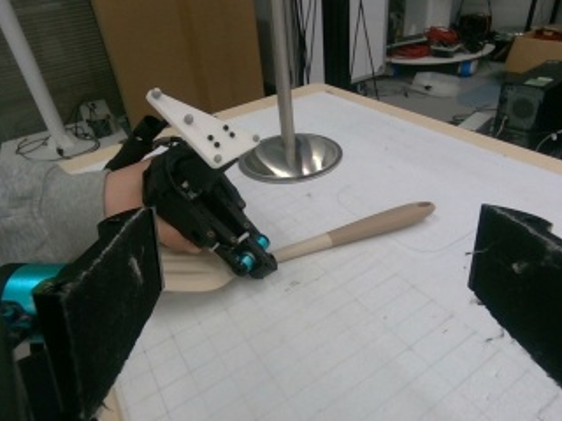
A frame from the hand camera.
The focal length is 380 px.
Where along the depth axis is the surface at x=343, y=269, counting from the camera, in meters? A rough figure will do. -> 0.35 m.
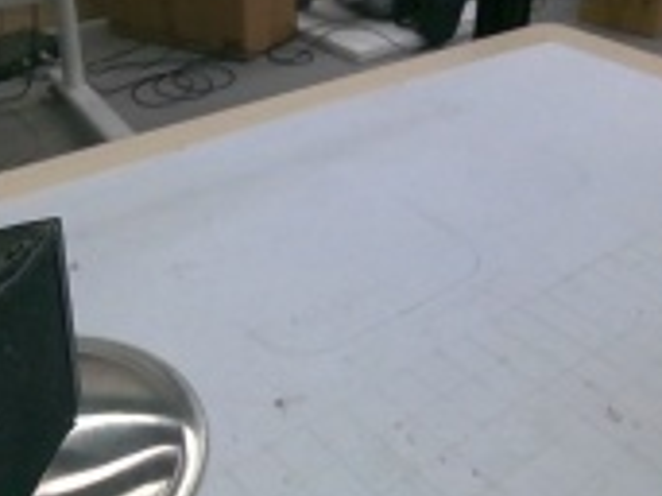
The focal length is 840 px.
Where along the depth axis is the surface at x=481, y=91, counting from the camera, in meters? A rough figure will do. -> 0.67 m.
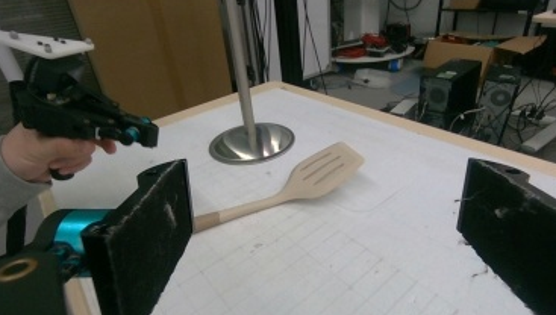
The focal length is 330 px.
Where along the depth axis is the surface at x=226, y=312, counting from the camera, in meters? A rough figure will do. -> 0.29 m.
